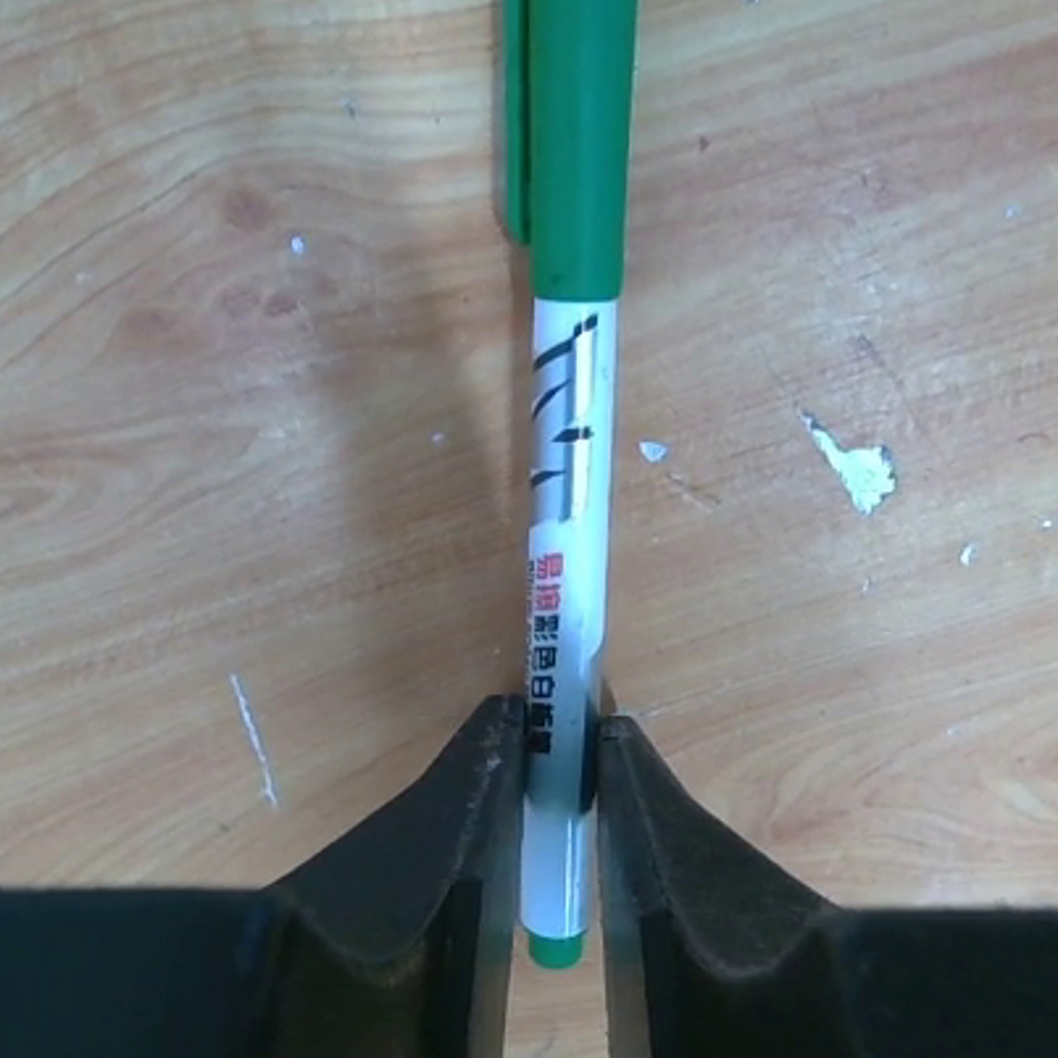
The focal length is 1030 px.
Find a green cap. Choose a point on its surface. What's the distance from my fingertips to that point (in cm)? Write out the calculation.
Where the fingertips would meet: at (556, 727), depth ≈ 14.9 cm
Green cap: at (572, 9), depth ≈ 10.9 cm
Ahead = object depth − fingertip depth = 10.9 − 14.9 = -4.0 cm
Right of the fingertips ≈ 0.2 cm
Down from the fingertips ≈ -8.2 cm
Total distance = √(ahead² + right² + down²) = √((-4.0)² + 0.2² + (-8.2)²) = 9.1 cm
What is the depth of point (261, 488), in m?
0.14
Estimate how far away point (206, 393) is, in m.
0.13
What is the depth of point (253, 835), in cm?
15.7
